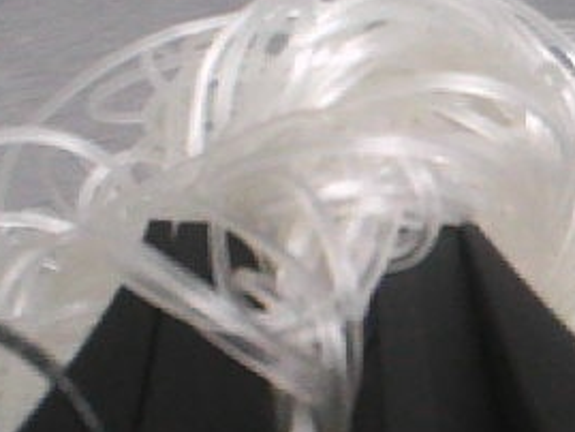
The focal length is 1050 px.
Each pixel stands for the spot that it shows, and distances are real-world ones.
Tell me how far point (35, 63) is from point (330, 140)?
1.864 feet

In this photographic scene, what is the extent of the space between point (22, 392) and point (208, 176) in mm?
61

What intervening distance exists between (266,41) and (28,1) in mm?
596

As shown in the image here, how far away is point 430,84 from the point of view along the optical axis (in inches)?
4.99

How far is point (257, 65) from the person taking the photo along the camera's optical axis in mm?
129

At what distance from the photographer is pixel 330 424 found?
0.102 m

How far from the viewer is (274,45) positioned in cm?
13.3

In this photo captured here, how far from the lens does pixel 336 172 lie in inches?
4.53

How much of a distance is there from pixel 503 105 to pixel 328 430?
0.051 metres

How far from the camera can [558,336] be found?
9.1 centimetres

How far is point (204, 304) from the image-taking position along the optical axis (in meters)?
0.098

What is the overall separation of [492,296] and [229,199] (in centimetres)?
3.1

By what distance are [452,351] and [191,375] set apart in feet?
0.077

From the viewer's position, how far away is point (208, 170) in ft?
0.381

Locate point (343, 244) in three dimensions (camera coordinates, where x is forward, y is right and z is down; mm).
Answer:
(108, 6, 3)

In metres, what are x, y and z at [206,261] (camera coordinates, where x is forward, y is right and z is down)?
(0.106, -0.008, 0.004)

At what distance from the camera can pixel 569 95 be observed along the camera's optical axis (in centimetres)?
13.6

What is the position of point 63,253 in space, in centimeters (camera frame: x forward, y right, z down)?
(12.5, -2.6, 0.4)
